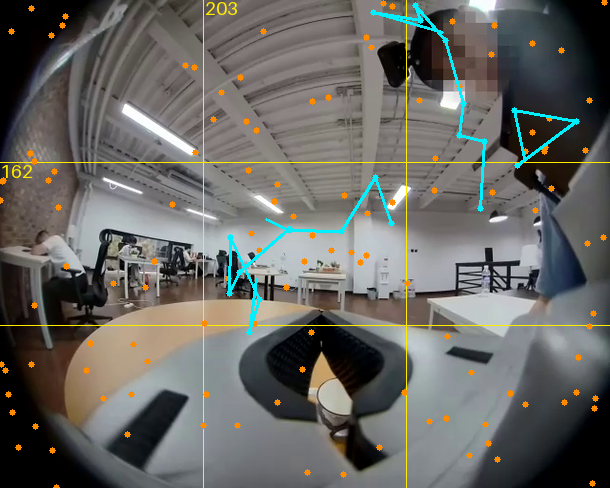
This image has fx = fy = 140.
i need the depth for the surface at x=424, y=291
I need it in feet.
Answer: 11.9
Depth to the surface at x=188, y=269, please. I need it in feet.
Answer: 13.9
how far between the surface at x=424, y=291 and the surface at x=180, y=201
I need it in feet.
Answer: 28.4
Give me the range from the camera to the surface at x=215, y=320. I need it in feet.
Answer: 1.7
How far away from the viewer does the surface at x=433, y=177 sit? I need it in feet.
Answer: 8.5
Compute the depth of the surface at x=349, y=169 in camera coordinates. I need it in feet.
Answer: 9.4
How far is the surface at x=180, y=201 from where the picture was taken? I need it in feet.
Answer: 13.1
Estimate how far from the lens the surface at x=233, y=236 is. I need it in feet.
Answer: 17.4
